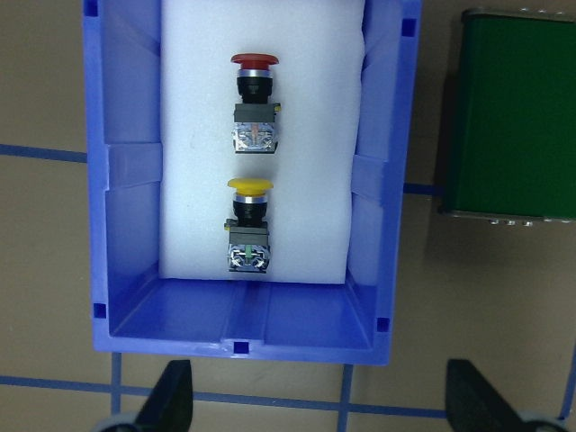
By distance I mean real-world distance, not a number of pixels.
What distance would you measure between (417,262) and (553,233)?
0.132 m

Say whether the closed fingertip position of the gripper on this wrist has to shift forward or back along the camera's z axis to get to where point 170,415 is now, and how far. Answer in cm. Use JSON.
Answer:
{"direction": "back", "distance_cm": 4.4}

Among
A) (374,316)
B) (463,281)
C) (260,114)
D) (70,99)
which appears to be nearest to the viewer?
(374,316)

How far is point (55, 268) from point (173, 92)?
202 millimetres

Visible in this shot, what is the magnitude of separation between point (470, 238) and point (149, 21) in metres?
0.336

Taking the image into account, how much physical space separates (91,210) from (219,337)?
0.410 ft

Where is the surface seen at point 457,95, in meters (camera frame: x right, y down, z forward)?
(0.140, -0.101, 0.351)

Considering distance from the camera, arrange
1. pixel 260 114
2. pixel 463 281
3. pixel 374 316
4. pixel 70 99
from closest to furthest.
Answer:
pixel 374 316
pixel 260 114
pixel 70 99
pixel 463 281

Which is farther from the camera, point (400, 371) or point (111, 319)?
point (400, 371)

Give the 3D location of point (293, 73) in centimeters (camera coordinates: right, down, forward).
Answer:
(0.2, -11.9, 34.8)

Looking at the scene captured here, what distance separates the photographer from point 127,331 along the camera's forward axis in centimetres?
30.0

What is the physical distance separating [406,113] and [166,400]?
8.90 inches

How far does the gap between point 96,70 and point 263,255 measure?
18.7 centimetres

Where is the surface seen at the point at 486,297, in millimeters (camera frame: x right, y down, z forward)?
(189, 80, 403)

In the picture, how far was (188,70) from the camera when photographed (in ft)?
1.149

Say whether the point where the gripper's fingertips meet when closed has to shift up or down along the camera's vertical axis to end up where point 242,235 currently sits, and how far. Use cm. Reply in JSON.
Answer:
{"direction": "up", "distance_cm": 4.1}

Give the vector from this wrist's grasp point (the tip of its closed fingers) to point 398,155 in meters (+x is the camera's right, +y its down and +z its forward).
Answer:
(0.059, -0.098, 0.117)

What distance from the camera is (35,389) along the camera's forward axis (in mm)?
414

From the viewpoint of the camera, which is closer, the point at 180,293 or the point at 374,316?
the point at 374,316

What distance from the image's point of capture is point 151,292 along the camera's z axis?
35.8 cm

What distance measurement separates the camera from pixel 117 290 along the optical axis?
0.994ft

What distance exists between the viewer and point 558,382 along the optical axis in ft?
1.375

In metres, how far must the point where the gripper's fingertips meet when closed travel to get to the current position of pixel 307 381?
0.274

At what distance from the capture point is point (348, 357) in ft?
0.968

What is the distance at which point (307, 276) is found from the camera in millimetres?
383

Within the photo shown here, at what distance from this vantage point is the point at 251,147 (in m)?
0.340

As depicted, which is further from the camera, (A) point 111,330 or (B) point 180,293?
(B) point 180,293
